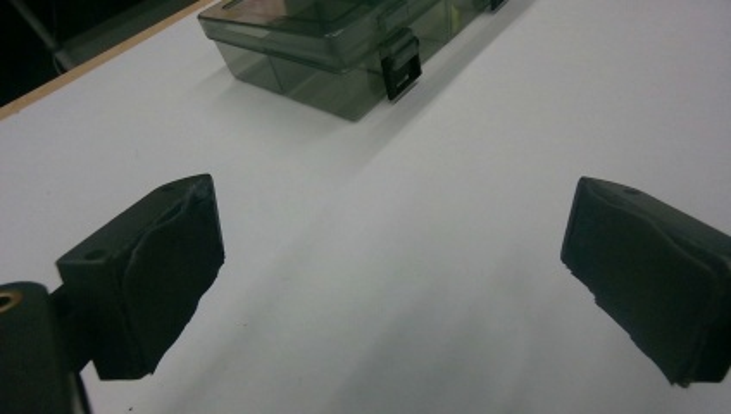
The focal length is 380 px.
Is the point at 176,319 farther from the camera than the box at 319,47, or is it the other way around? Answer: the box at 319,47
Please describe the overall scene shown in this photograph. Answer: The view looks down from a gripper whose two dark jaws are spread apart on the left and right. Beyond them, a translucent dark plastic case with black latches stands near the top of a pale, plain surface. A light brown edge and a dark area are visible in the upper left corner.
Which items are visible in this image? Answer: Translucent plastic case, white surface, two gripper jaws
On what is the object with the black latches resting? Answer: It is resting on a white surface.
